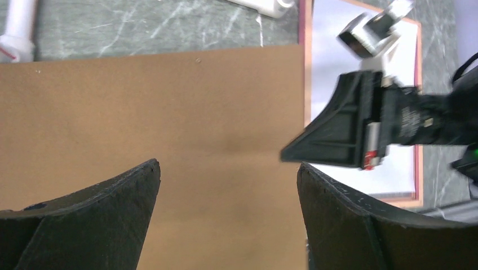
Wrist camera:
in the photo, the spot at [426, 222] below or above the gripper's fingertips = below
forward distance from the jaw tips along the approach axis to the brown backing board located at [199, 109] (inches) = 4.8
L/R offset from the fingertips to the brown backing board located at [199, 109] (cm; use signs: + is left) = 4.0
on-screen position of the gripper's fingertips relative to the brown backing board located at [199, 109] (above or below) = below
